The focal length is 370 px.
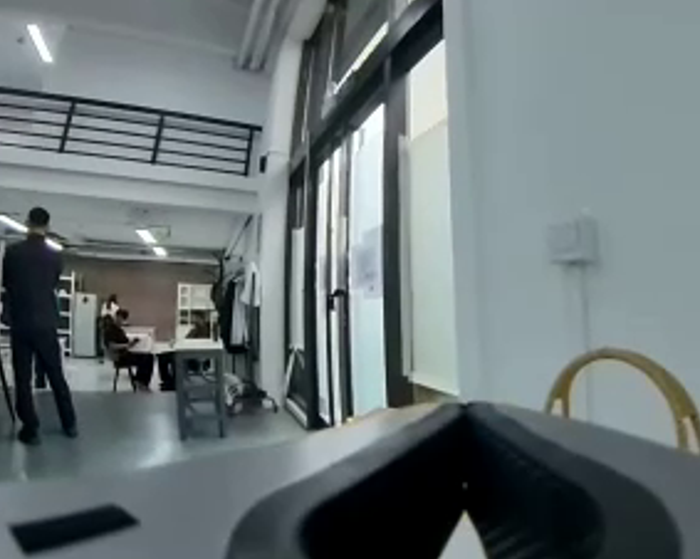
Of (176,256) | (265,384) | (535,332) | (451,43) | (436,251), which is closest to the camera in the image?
(535,332)

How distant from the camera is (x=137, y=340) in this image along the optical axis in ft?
17.246

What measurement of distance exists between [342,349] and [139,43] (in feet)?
18.048

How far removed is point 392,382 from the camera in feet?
6.473

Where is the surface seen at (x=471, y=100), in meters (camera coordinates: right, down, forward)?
(0.313, -0.491, 0.906)

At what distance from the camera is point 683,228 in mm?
416

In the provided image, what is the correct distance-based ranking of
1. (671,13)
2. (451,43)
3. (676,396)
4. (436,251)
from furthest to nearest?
1. (436,251)
2. (451,43)
3. (671,13)
4. (676,396)

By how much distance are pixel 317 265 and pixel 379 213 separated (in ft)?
4.275

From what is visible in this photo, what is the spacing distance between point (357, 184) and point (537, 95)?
2.001 m

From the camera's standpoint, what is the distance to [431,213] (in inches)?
69.14

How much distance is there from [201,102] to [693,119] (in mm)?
6085

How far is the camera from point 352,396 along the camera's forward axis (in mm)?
2661

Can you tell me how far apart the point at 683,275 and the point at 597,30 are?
1.696 feet

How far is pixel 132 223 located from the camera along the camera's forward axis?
5.566 meters

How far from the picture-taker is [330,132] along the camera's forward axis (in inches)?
122.28

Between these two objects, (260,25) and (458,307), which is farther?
(260,25)

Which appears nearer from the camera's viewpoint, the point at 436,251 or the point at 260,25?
the point at 436,251

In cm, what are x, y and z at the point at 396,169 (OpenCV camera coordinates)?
(24.5, -61.0, 202.2)

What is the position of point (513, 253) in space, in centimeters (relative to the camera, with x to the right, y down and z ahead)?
(35.9, -5.2, 77.7)

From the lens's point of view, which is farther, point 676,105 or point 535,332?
point 535,332

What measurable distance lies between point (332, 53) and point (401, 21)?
2.107 m

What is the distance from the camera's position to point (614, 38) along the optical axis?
488 millimetres

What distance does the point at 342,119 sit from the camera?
285.7 cm
